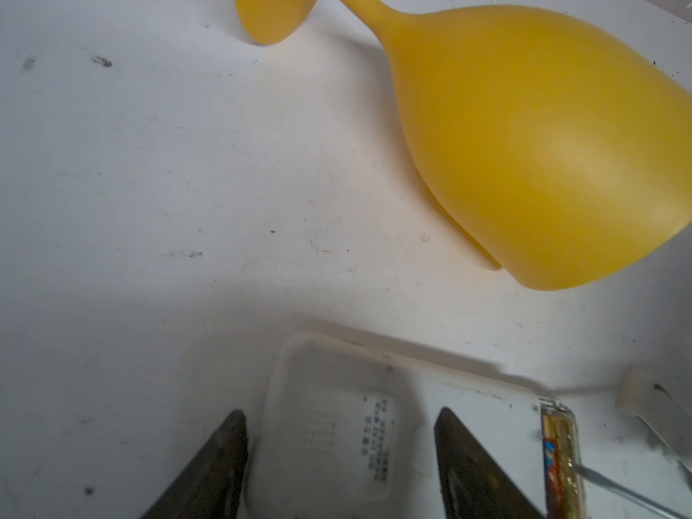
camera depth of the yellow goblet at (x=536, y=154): 0.094 metres.
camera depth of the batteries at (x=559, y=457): 0.120 metres.
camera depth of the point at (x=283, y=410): 0.091 metres.
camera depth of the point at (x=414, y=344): 0.127 metres.
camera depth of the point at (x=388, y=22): 0.118 metres.
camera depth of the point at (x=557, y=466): 0.118 metres.
